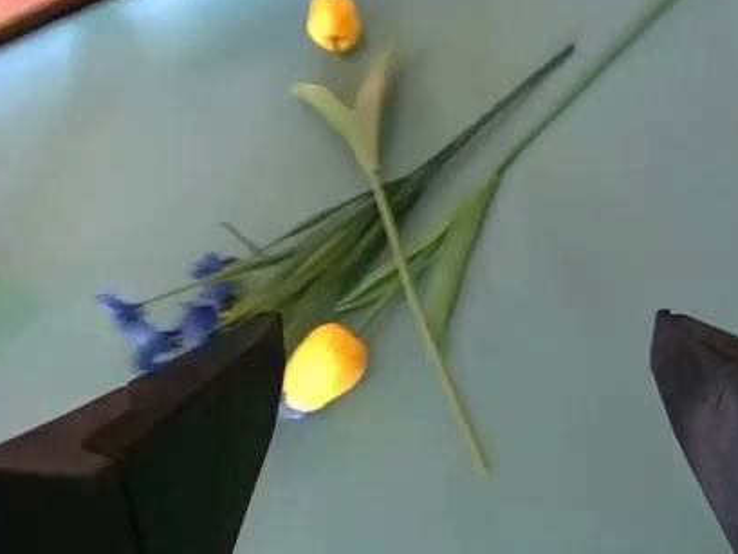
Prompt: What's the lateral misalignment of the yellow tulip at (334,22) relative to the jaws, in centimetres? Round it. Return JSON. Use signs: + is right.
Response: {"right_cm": -7}

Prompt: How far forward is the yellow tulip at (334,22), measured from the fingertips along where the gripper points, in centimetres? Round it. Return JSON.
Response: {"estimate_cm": 31}

